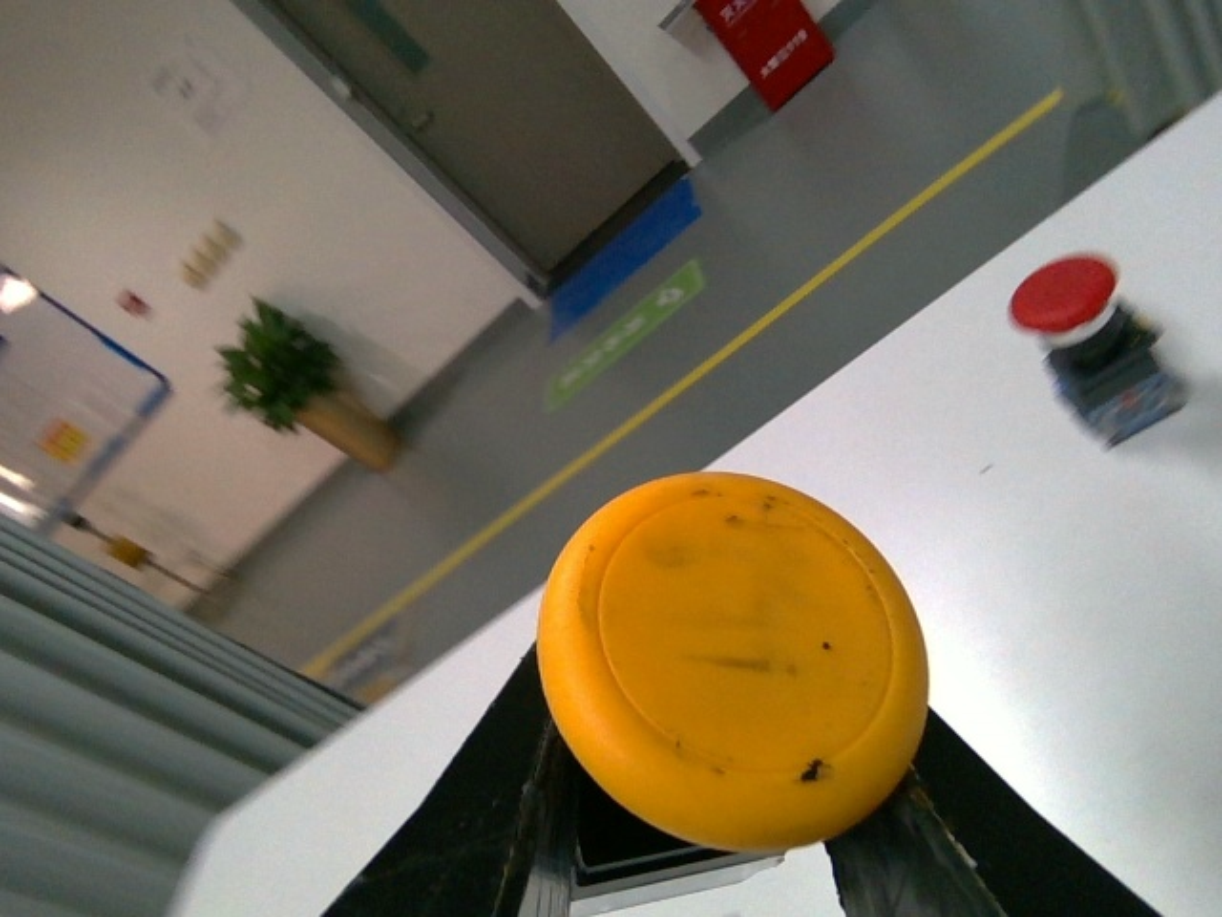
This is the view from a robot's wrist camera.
Which way in the image should the yellow button near column 732, row 650 be dragged so it ends up nearer the red cap near column 1066, row 295, left or right?
Right
If a gradient fades the image to black at its bottom edge, which of the red cap near column 1066, row 295 or the yellow button near column 732, row 650 would be dimmed more?
The yellow button
To reach the yellow button near column 732, row 650 starting at the red cap near column 1066, row 295, which would be the wrong way to move in the image, right or left?
Right
If the gripper ignored the item closer to the image's top edge, which of the yellow button near column 732, row 650 or the red cap near column 1066, row 295 would it pick?
The yellow button
